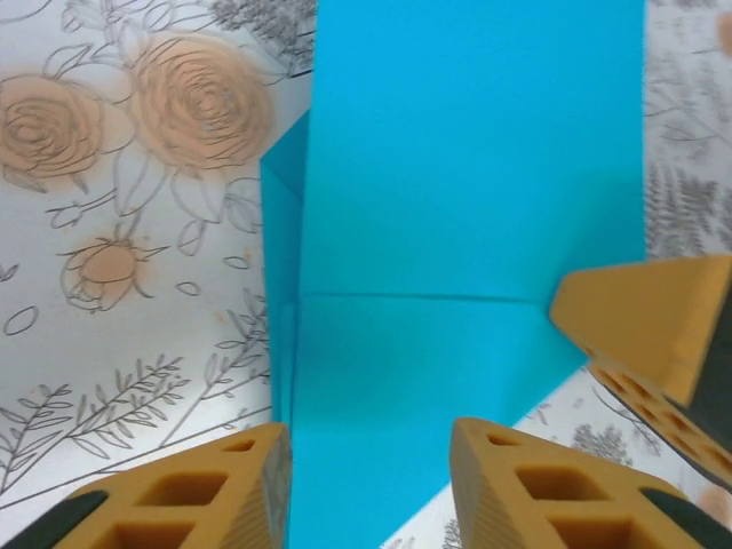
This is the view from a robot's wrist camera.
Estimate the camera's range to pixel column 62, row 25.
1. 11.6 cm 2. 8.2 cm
1
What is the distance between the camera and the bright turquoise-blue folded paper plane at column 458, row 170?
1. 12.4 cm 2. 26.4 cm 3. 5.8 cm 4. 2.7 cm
1
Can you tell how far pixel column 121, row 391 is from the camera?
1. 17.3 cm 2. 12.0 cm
2
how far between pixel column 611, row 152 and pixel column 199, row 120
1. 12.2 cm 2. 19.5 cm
1
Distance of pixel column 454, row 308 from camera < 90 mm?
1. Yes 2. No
2
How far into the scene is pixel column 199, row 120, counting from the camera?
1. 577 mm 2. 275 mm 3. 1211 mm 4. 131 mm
4
